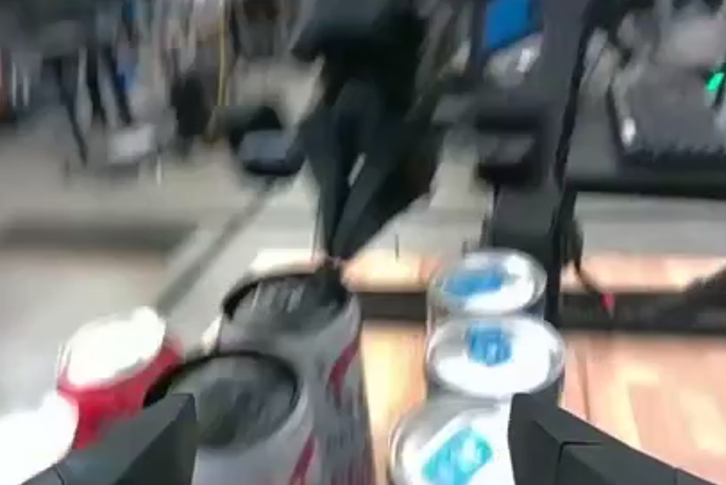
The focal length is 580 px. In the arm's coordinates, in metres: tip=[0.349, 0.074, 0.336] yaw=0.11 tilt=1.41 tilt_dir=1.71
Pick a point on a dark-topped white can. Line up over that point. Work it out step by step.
Dark-topped white can: at (258, 421)
Where the gripper would land: below the picture
Gap right in the picture ~ -0.027 m
Gap up in the picture ~ 0.053 m
Picture right, in the arm's axes = (cos(yaw), sin(yaw)) = (cos(0.11), sin(0.11)) = (0.994, 0.110)
Picture up, in the arm's axes = (-sin(yaw), cos(yaw)) = (-0.110, 0.994)
Move = gap right * picture right + gap up * picture up = -0.027 * (0.994, 0.110) + 0.053 * (-0.110, 0.994) = (-0.033, 0.050) m
Target = tip + move = (0.349, 0.074) + (-0.033, 0.050) = (0.316, 0.124) m
Distance to move = sqrt((-0.033)**2 + 0.050**2) = 0.060 m
Lined up to begin with (within 0.02 m)? 0.060 >= 0.02, so no
